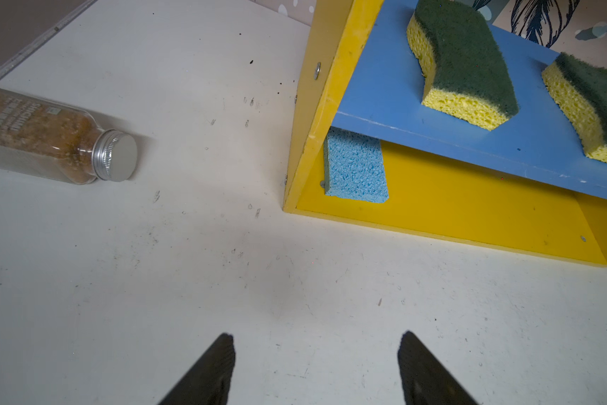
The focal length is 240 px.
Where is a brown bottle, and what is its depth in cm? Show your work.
Location: (50, 147)
Edges: (45, 177), (61, 104)
Span in the image = sqrt((61 - 45)^2 + (177 - 104)^2) = 75 px
True span ≈ 6.0 cm
Depth = focal length * true span / span in the image = 240 * 6.0 / 75 = 19.2 cm
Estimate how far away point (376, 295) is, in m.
0.257
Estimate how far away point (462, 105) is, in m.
0.168
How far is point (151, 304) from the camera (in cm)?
20.1
